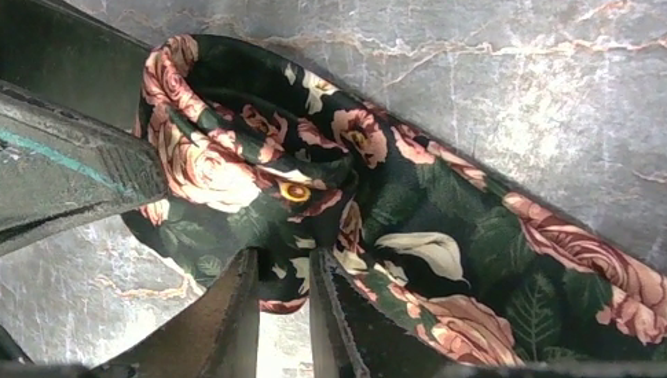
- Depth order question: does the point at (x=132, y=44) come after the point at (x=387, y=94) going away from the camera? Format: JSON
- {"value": true}
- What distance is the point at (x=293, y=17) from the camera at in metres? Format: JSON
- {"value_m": 0.167}
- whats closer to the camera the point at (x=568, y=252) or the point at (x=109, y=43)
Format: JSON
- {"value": "point at (x=568, y=252)"}
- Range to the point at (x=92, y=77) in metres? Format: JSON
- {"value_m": 0.183}
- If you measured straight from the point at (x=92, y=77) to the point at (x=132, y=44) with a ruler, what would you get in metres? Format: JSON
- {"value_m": 0.017}
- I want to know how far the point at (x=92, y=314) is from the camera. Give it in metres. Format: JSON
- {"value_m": 0.254}
